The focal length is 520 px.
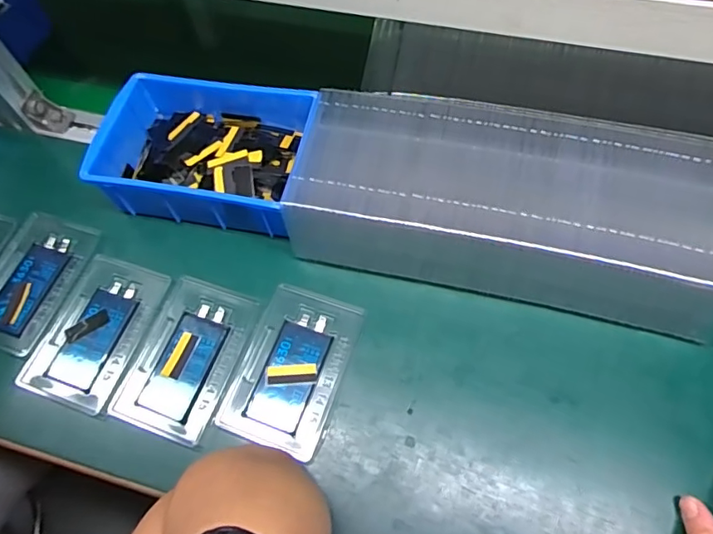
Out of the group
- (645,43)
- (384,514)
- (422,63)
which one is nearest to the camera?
(645,43)

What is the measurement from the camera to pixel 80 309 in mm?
453

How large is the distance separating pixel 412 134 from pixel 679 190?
0.204 metres

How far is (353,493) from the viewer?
1.268 ft

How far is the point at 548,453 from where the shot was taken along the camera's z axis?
15.55 inches

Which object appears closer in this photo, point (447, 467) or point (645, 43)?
point (645, 43)

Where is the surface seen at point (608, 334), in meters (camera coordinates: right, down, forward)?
(0.209, 0.056, 0.433)

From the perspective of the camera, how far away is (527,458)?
15.49 inches

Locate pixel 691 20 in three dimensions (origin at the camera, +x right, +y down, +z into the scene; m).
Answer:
(0.203, -0.150, 0.318)

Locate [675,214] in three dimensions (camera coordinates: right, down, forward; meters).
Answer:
(0.232, -0.038, 0.381)

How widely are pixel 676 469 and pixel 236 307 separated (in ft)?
1.202

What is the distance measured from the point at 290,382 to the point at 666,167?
0.337 metres

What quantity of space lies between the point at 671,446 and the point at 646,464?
0.025 m

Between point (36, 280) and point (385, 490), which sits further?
point (36, 280)

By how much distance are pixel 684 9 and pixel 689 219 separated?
14.3 centimetres

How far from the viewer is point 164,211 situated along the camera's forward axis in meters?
0.474

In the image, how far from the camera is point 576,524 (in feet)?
1.223

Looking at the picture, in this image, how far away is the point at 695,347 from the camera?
1.415 ft

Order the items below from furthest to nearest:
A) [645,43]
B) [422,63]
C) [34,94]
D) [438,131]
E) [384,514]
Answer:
[34,94] > [422,63] > [438,131] > [384,514] > [645,43]

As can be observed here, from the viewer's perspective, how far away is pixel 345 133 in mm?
429

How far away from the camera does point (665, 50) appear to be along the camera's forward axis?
34.0 cm

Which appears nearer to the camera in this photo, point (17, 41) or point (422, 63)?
point (422, 63)

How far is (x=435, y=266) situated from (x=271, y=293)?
0.473 ft
